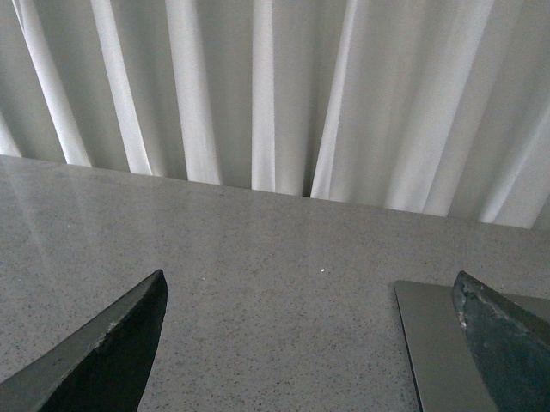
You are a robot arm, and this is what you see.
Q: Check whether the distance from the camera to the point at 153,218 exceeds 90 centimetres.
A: no
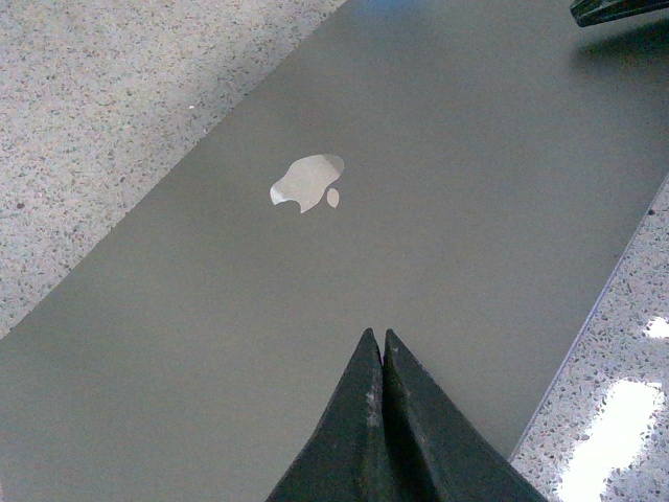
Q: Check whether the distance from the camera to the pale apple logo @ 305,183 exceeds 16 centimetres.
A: yes
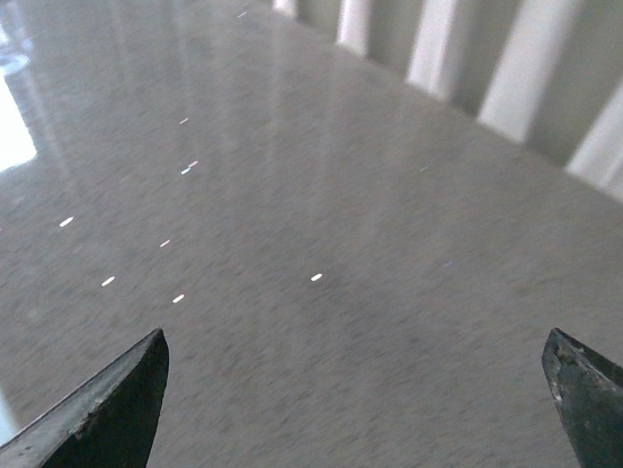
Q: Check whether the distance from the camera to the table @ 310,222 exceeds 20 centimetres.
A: yes
